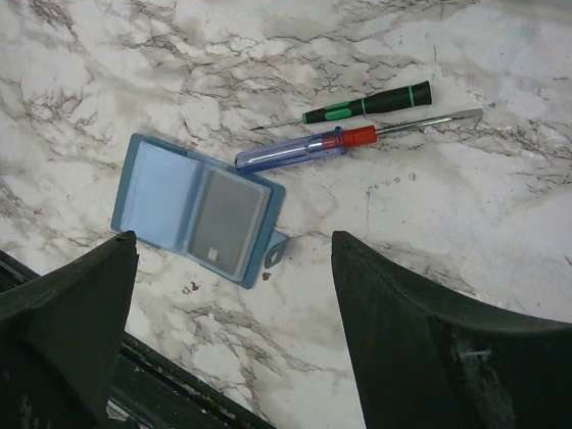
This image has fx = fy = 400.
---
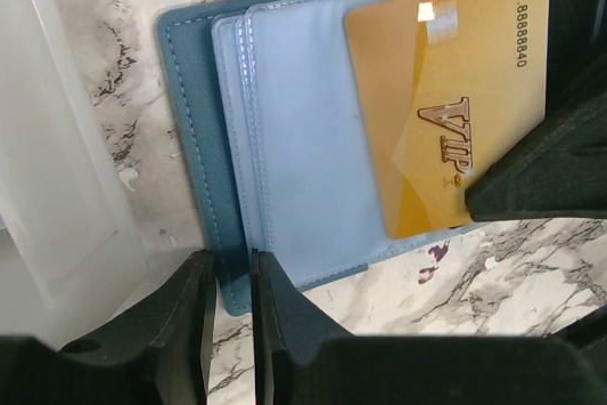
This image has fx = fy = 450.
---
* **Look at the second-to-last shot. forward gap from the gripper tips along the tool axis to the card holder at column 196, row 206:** 0.148 meters
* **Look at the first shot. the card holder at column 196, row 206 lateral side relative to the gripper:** Left
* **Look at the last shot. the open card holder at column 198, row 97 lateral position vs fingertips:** Left: 0.009 meters
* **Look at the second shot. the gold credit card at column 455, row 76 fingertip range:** 0.090 meters
